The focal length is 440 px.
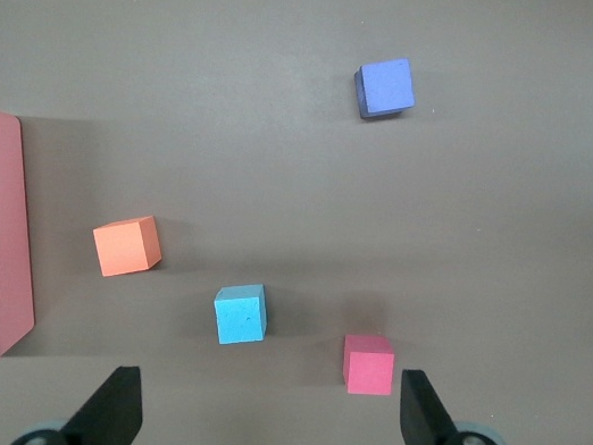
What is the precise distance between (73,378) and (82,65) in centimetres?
44.6

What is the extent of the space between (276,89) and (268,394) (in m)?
0.439

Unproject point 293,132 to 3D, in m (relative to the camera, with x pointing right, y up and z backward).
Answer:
(-0.004, 0.123, -0.597)

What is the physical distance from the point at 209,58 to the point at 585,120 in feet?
1.711

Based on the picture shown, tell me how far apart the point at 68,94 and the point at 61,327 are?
1.078ft

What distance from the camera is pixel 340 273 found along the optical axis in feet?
2.060

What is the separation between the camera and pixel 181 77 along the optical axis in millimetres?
585

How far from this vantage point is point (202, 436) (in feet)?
2.180

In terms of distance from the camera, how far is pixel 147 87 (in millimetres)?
587

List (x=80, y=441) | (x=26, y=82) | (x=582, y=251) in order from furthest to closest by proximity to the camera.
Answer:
(x=582, y=251)
(x=26, y=82)
(x=80, y=441)

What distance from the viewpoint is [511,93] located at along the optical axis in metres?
0.590

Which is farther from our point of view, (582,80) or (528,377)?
(528,377)

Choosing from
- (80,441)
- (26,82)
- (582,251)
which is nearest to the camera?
(80,441)

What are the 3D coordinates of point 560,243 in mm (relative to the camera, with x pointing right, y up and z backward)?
(378, -30, -623)

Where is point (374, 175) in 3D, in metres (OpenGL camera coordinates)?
(0.108, 0.065, -0.607)

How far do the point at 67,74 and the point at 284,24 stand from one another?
0.976 ft

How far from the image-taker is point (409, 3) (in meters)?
0.572

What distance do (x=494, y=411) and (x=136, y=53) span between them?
72.7 cm

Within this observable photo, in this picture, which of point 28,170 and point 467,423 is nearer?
point 28,170

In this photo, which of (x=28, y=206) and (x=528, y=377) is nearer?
(x=28, y=206)

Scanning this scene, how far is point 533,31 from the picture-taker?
0.578 meters

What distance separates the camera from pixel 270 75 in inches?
23.04

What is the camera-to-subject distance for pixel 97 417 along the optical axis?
119 mm
